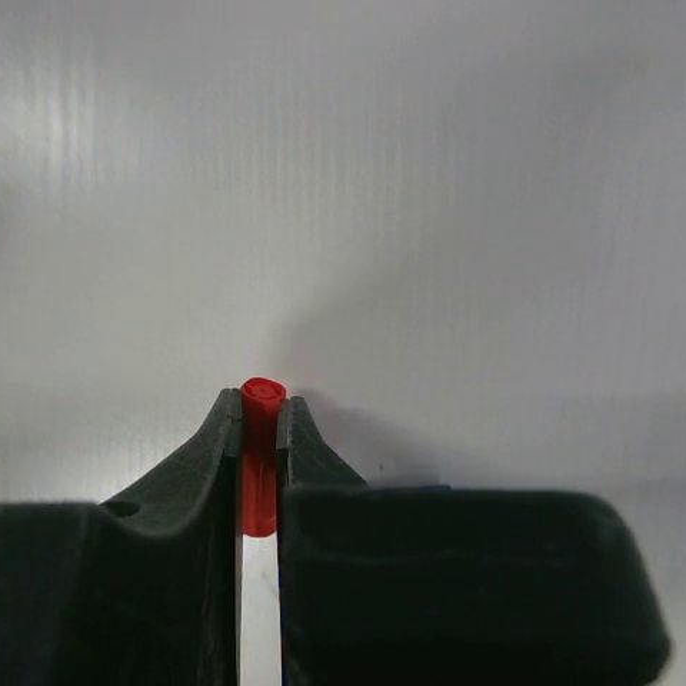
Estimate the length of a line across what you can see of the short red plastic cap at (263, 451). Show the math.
True size ≈ 4.4 cm
Edge pixels: (263, 378), (263, 536)
Size in the image = 536 - 378 = 158 px
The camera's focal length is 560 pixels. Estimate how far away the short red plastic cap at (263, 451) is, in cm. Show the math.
Depth = focal length * true size / size in the image = 560 * 4.4 / 158 = 15.6 cm
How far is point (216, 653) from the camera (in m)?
0.081
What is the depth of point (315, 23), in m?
0.158
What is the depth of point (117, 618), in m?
0.048
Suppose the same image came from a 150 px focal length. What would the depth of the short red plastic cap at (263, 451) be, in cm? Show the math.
Depth = focal length * true size / size in the image = 150 * 4.4 / 158 = 4.2 cm
